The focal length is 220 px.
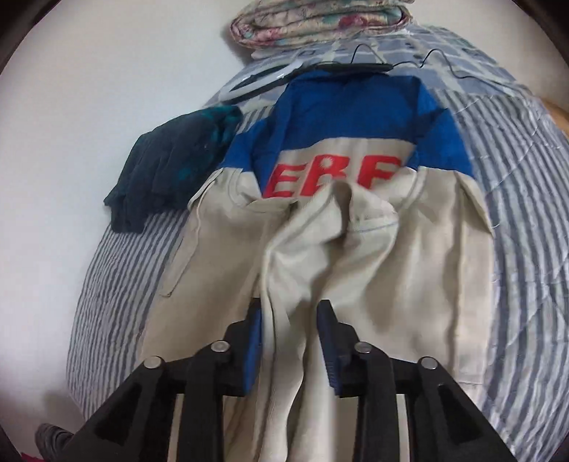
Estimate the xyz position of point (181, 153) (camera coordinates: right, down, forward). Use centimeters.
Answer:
(-15.4, -11.7, 29.7)

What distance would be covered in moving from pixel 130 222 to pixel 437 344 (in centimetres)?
43.9

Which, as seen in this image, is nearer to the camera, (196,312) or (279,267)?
(279,267)

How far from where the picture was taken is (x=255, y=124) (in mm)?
310

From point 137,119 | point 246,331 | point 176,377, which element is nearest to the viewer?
point 176,377

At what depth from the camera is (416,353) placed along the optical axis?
9.4cm

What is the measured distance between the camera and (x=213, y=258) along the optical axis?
7.66 inches

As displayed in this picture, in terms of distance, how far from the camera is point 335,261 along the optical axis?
141 millimetres

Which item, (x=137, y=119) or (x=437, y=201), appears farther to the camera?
(x=137, y=119)

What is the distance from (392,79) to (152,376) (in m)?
0.394

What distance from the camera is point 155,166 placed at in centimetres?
30.1

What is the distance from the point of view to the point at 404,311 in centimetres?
10.8

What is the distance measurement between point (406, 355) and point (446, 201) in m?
0.107

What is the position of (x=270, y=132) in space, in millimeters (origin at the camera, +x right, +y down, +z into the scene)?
(-19, -136, 288)

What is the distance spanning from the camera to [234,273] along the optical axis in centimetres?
17.3

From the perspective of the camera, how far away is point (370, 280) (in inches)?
5.07

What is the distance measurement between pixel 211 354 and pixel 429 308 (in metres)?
0.115

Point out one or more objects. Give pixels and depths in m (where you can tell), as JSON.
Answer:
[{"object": "jacket", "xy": [357, 255], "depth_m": 0.133}, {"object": "folded floral quilt", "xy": [320, 19]}, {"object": "sleeve", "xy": [294, 269], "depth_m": 0.137}, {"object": "striped bed", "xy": [531, 226]}, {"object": "dark garment", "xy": [174, 157], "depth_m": 0.294}]
